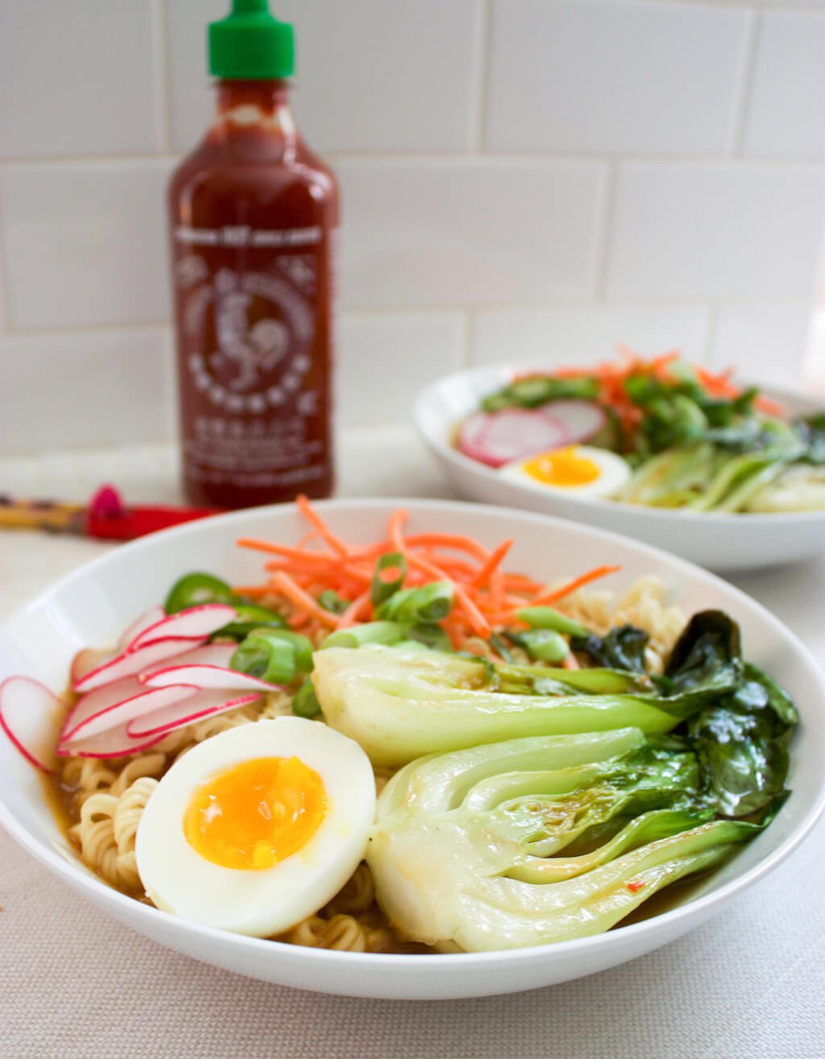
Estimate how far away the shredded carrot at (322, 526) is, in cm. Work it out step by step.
Endpoints: (297, 498), (346, 557)
True size ≈ 2.8 cm
Size in the image = √((346 - 297)² + (557 - 498)²) = 77 px
Focal length ≈ 1560 px
Distance from the camera = focal length · true size / size in the image = 1560 · 2.8 / 77 = 56.7 cm
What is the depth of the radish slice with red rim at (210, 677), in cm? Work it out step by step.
Endpoints: (141, 681), (275, 685)
True size ≈ 4.1 cm
Size in the image = √((275 - 141)² + (685 - 681)²) = 134 px
Distance from the camera = focal length · true size / size in the image = 1560 · 4.1 / 134 = 47.7 cm
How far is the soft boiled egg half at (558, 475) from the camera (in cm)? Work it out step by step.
Endpoints: (507, 466), (623, 490)
True size ≈ 5.0 cm
Size in the image = √((623 - 507)² + (490 - 466)²) = 118 px
Distance from the camera = focal length · true size / size in the image = 1560 · 5.0 / 118 = 66.1 cm
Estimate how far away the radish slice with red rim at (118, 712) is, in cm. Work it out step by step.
Endpoints: (60, 744), (195, 689)
True size ≈ 4.5 cm
Size in the image = √((195 - 60)² + (744 - 689)²) = 146 px
Distance from the camera = focal length · true size / size in the image = 1560 · 4.5 / 146 = 48.1 cm
